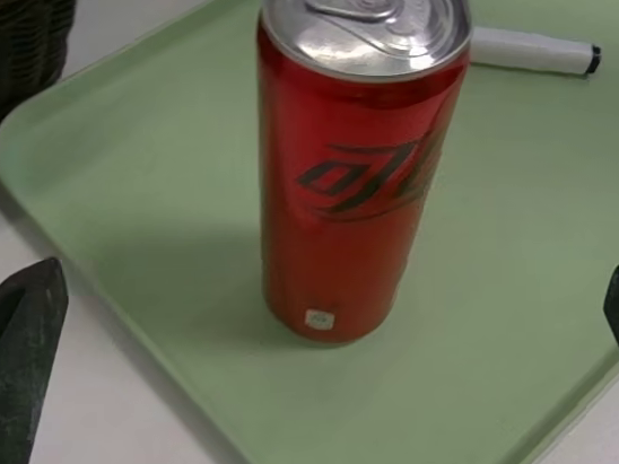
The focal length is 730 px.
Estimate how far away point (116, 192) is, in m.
0.33
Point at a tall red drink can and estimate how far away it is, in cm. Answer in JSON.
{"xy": [366, 12], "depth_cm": 17.7}
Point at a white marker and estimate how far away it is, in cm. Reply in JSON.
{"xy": [507, 49], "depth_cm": 36.6}
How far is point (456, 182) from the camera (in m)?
0.34
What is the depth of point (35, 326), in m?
0.11
